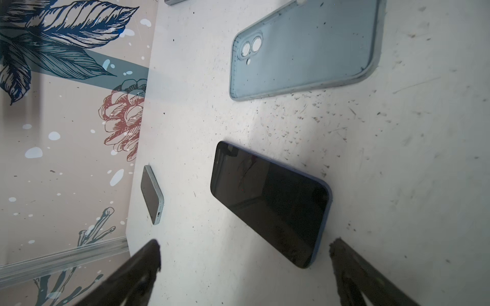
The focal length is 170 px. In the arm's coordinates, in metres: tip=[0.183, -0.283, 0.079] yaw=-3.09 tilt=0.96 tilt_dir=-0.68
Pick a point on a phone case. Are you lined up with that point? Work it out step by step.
Phone case: at (315, 41)
Where the gripper would land if lowered vertically: (303, 222)
Error right in the image ≈ 0.017 m
Error up in the image ≈ 0.140 m
Image right, in the arm's axes = (cos(yaw), sin(yaw)) = (cos(-3.09), sin(-3.09)) = (-0.999, -0.052)
Image up, in the arm's axes = (-sin(yaw), cos(yaw)) = (0.052, -0.999)
Move = error right · image right + error up · image up = 0.017 · (-0.999, -0.052) + 0.140 · (0.052, -0.999) = (-0.010, -0.141) m
Target = tip + move = (0.183, -0.283) + (-0.010, -0.141) = (0.173, -0.424) m
Distance to move = √((-0.010)² + (-0.141)²) = 0.141 m
Lined up (within 0.02 m)? 0.141 ≥ 0.02, so no
